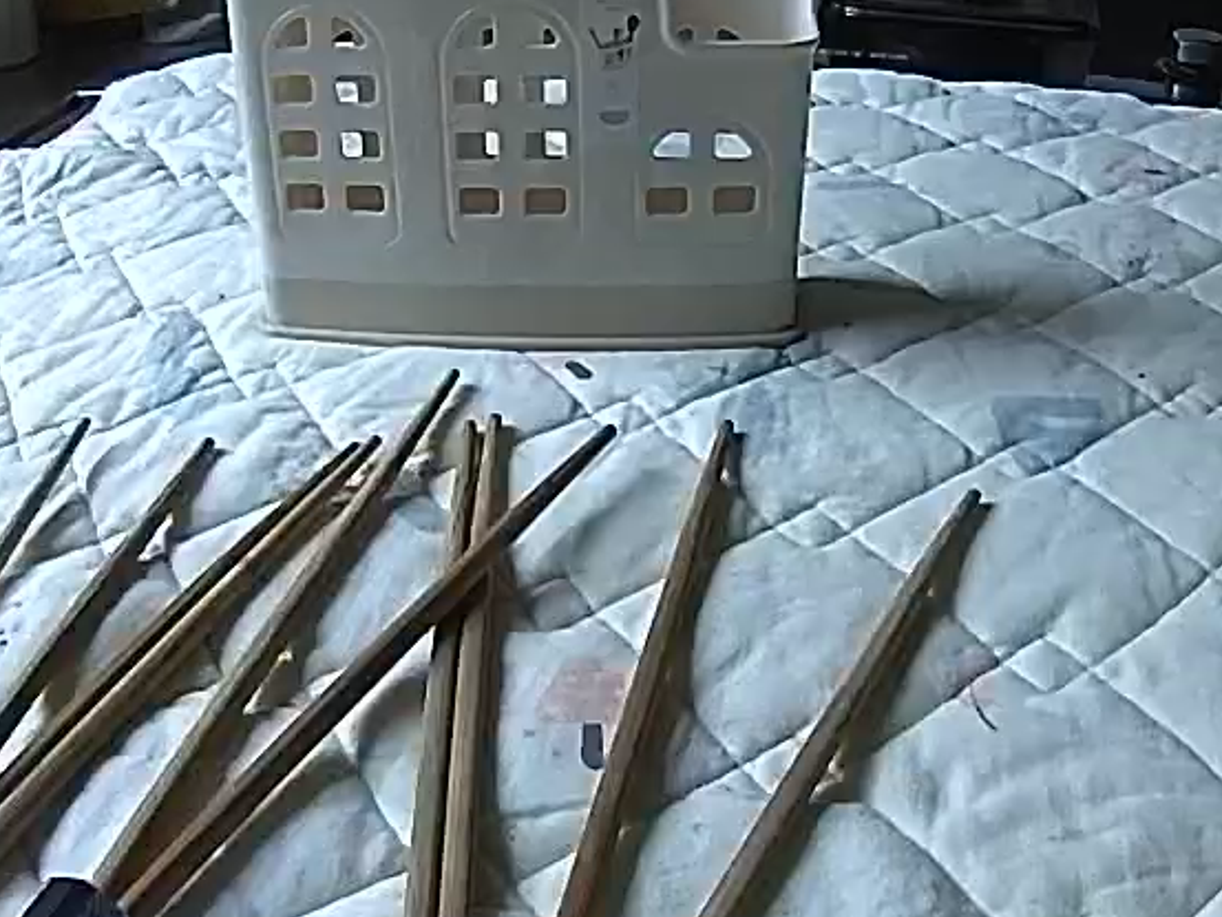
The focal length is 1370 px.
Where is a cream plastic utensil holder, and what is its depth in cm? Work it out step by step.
Location: (535, 127)
Edge pixels: (248, 125), (805, 125)
Span in pixels = 805 - 248 = 557 px
True span ~ 18.4 cm
Distance = focal length * true span / span in pixels = 1370 * 18.4 / 557 = 45.3 cm
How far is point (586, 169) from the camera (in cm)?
42.8
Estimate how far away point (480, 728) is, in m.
0.30
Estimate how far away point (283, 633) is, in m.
0.33
